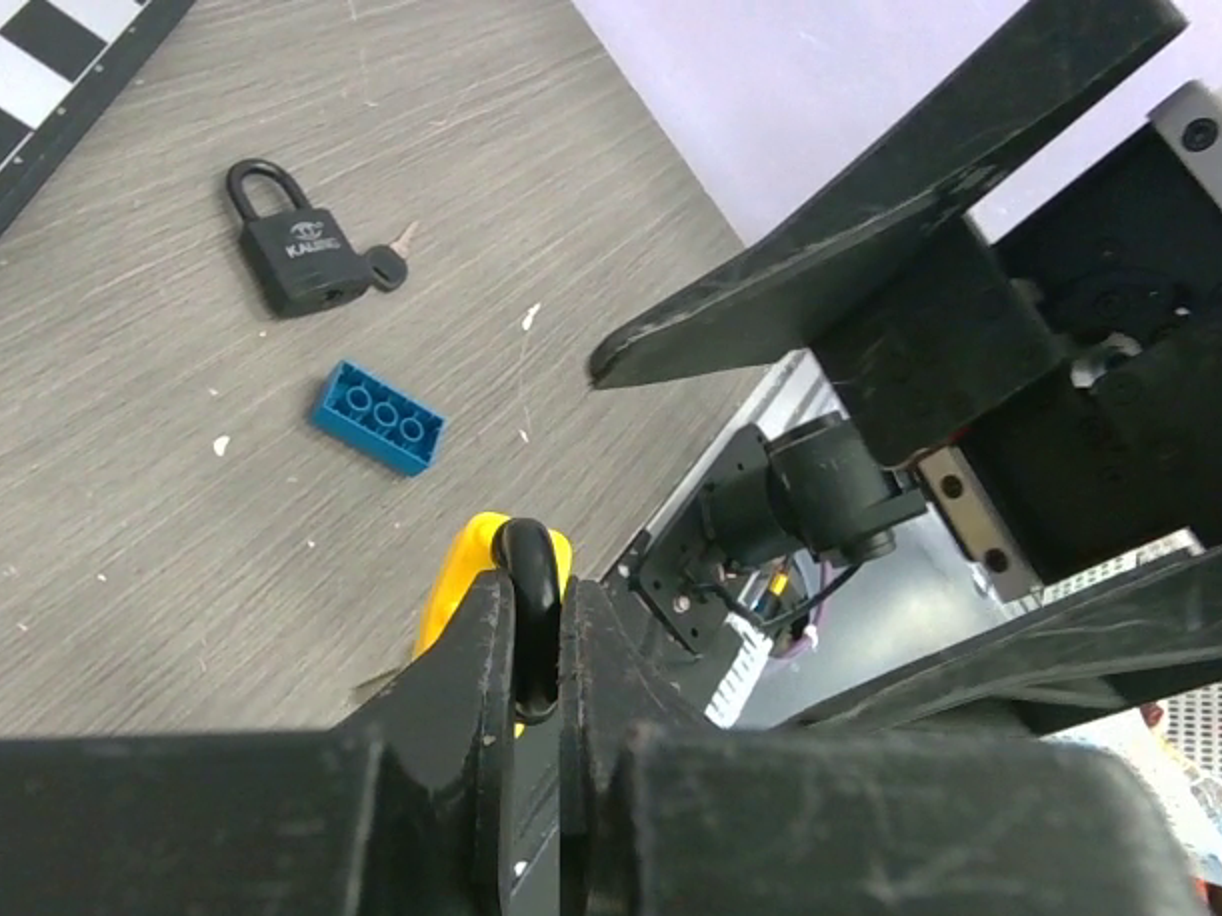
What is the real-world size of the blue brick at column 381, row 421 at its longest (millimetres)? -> ~66mm
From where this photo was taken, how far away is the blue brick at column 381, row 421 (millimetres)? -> ~455mm
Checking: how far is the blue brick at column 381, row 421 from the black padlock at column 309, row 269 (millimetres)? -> ~86mm
